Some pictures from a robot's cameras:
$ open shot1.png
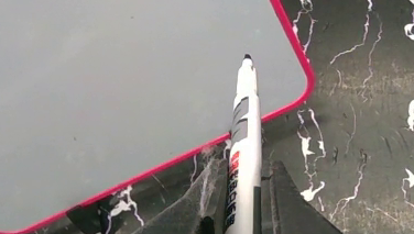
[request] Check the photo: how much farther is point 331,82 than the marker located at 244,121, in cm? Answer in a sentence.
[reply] The additional distance from the camera to point 331,82, beyond the marker located at 244,121, is 22.5 cm.
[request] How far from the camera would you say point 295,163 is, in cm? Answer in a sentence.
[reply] Looking through the camera, point 295,163 is about 37.7 cm away.
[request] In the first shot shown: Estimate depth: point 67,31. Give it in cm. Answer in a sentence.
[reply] The camera's distance to point 67,31 comes out to 29.5 cm.
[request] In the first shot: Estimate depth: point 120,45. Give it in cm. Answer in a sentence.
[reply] Along the camera's viewing axis, point 120,45 is 30.7 cm out.
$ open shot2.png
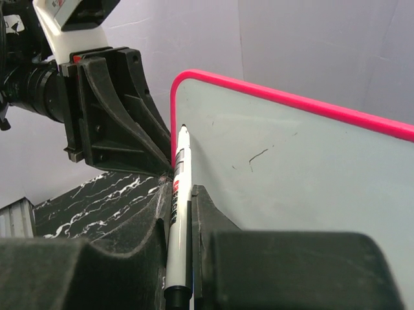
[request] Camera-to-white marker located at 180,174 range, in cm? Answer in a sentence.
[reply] The depth of the white marker located at 180,174 is 15.3 cm.
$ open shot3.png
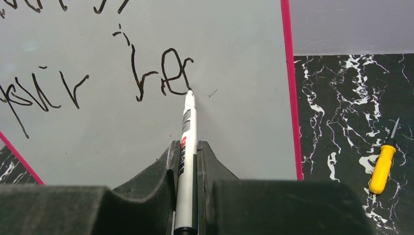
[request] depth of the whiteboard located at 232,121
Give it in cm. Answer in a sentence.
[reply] The whiteboard located at 232,121 lies at roughly 21.7 cm from the camera.
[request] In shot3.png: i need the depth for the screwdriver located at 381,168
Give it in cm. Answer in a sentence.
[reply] Relative to the camera, the screwdriver located at 381,168 sits at a depth of 35.6 cm.
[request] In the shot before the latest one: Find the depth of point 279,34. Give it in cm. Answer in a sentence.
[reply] The estimated depth of point 279,34 from the camera is 72.0 cm.
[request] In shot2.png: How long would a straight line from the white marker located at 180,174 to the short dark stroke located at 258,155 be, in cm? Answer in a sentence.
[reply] The straight-line distance between the white marker located at 180,174 and the short dark stroke located at 258,155 is 6.3 cm.
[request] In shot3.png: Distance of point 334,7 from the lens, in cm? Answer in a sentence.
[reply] Seen from the camera, point 334,7 lies at a depth of 50.2 cm.
